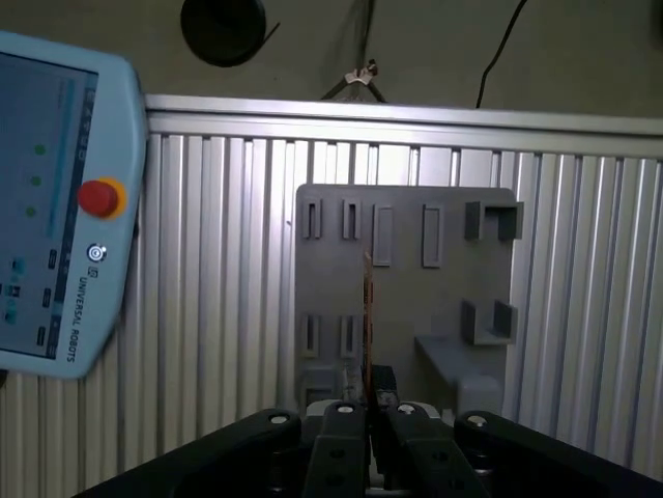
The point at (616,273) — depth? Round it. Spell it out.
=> forty centimetres
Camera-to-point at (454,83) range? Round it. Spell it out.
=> one hundred sixteen centimetres
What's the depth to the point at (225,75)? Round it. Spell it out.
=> one hundred seventeen centimetres
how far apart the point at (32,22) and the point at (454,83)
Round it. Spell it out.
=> one hundred twenty-three centimetres
